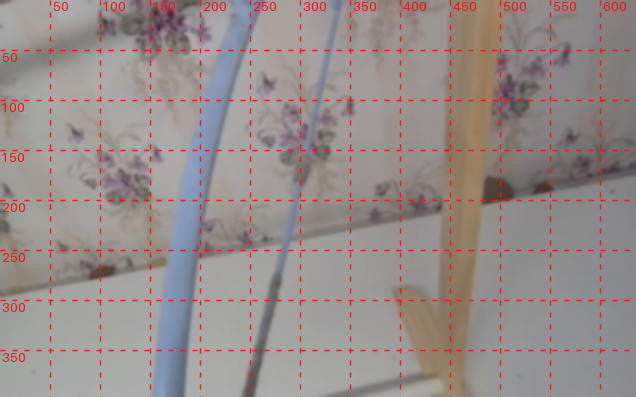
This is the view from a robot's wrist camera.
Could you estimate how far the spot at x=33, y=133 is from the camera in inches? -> Approx. 21.3 inches
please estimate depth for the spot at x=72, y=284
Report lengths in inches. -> Approx. 25.0 inches
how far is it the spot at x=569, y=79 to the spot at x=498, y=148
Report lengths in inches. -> Approx. 3.7 inches
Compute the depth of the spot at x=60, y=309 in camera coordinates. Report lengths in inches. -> Approx. 23.9 inches
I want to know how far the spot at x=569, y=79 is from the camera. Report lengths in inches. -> Approx. 23.2 inches
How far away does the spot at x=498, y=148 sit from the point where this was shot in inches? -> Approx. 24.9 inches
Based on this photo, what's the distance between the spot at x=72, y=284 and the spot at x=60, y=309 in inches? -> Approx. 1.5 inches
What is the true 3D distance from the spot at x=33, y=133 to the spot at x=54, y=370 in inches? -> Approx. 10.6 inches
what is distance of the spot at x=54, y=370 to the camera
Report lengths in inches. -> Approx. 21.3 inches
